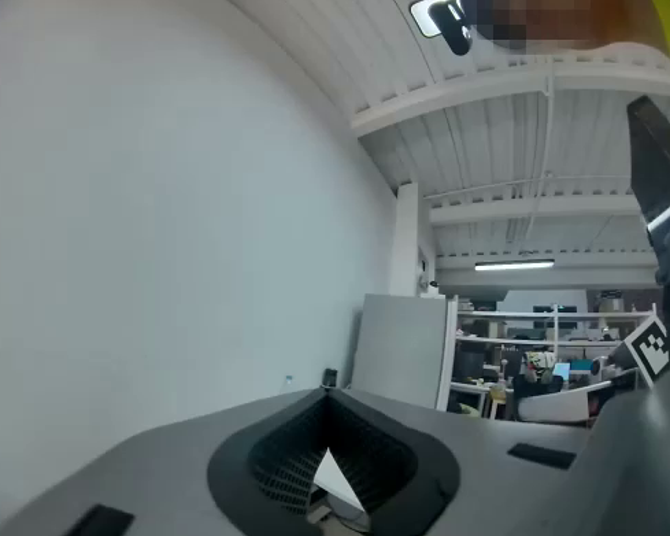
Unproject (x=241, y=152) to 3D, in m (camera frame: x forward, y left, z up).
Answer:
(0.768, 0.387, 0.489)

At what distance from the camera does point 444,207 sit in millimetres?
2487

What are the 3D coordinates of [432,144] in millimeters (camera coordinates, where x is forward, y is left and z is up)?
(1709, -916, 1176)

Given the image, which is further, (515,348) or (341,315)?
(515,348)

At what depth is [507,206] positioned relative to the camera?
199.0 centimetres

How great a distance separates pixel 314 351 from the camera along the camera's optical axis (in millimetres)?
1031

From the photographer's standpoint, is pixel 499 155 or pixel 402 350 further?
pixel 499 155

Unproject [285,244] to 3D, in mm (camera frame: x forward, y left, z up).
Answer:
(939, 228, 110)

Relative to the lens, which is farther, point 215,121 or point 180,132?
point 215,121

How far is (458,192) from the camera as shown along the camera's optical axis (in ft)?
7.027

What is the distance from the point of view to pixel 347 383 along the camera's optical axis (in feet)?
4.093

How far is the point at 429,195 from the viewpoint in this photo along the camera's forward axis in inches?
92.64

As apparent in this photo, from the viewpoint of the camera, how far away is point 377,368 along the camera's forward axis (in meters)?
1.083

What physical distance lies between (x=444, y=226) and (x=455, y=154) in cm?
135.8

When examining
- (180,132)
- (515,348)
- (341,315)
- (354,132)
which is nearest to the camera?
(180,132)

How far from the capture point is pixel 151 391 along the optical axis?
0.434 metres

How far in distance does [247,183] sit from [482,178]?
2328mm

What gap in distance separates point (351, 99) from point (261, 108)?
3.190ft

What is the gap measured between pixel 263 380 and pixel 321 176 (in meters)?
1.131

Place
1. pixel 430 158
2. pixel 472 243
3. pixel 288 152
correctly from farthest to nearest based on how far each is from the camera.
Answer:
pixel 472 243, pixel 430 158, pixel 288 152

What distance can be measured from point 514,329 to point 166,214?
15.711 ft

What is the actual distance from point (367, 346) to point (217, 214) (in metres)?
1.022

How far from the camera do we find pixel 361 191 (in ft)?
5.188
